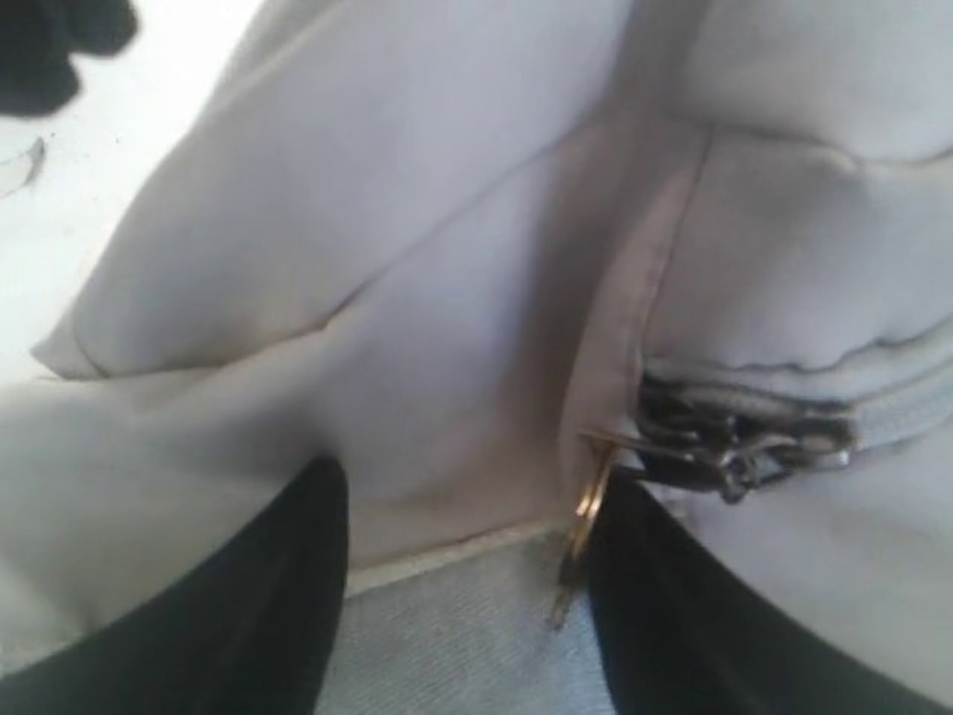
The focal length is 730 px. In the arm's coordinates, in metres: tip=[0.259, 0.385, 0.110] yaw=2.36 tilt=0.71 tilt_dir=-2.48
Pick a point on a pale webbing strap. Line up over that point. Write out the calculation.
Pale webbing strap: at (447, 641)
Where the gripper would land: (471, 519)
Error right in the picture ≈ -0.004 m
Error up in the picture ≈ -0.018 m
Picture right, in the arm's axes = (cos(yaw), sin(yaw)) = (cos(2.36), sin(2.36)) = (-0.710, 0.704)
Picture up, in the arm's axes = (-sin(yaw), cos(yaw)) = (-0.704, -0.710)
Move = error right · picture right + error up · picture up = -0.004 · (-0.710, 0.704) + (-0.018) · (-0.704, -0.710) = (0.016, 0.010) m
Target = tip + move = (0.259, 0.385) + (0.016, 0.010) = (0.275, 0.395) m
Distance to move = √(0.016² + 0.010²) = 0.019 m
Lined up to begin with (within 0.02 m)? 0.019 < 0.02, so yes
